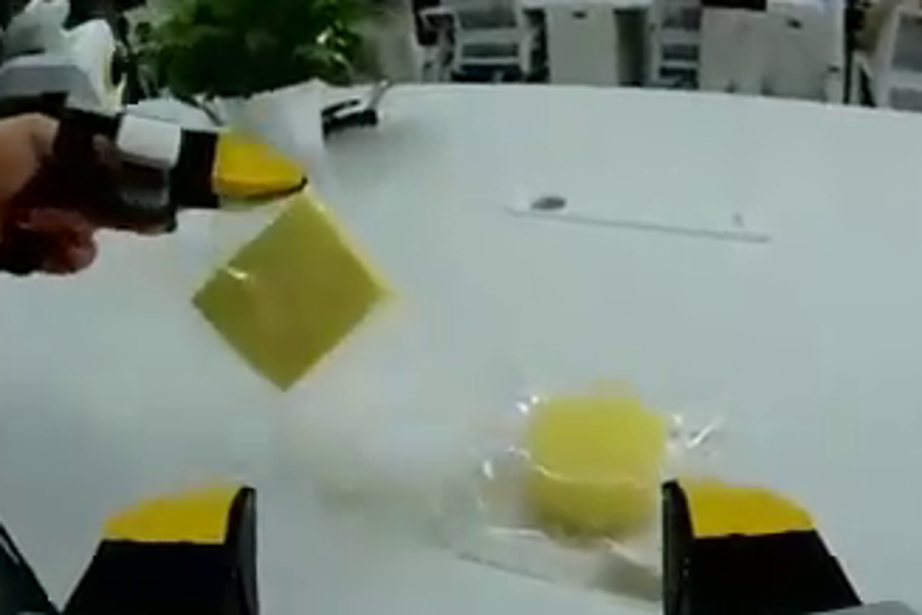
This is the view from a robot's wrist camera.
If the square yellow silicone block at (294, 289) were moved to exactly where the potted plant is, would it look smaller in the photo? Answer in JSON.
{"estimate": "yes"}

If both were identical tools, which would look larger to this wrist camera, the round yellow silicone block at (596, 444) or the potted plant? Answer in JSON.
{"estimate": "the round yellow silicone block"}

Listing the potted plant and the round yellow silicone block at (596, 444) by position from left to right, someone accidentally reversed the order. Which ended up first, the potted plant or the round yellow silicone block at (596, 444)? Answer in JSON.
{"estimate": "the round yellow silicone block"}

A person stands opposite the camera, facing it. Is 'reach right from the potted plant' the right advice for getting the round yellow silicone block at (596, 444)? Answer in JSON.
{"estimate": "no"}

